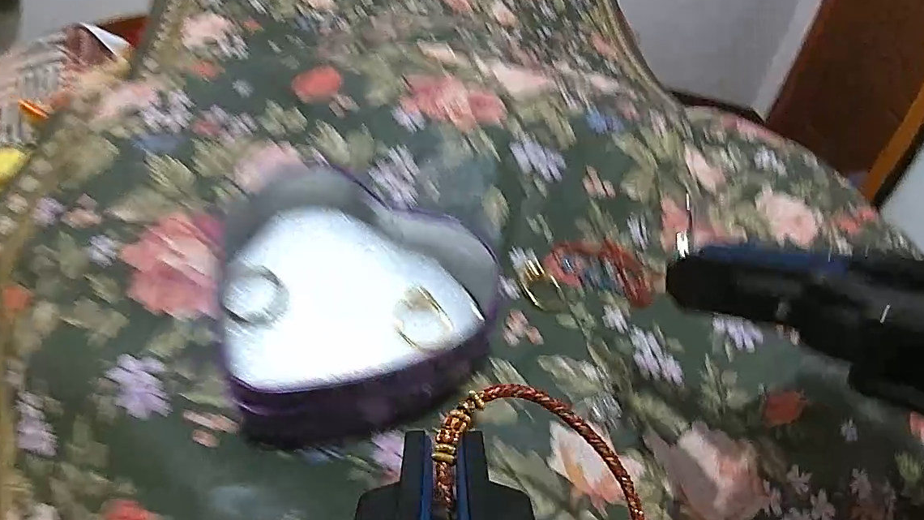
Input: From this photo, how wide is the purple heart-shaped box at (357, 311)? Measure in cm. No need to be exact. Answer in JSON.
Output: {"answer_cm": 10}
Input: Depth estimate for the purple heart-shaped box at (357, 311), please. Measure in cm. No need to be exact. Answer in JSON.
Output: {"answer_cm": 16}
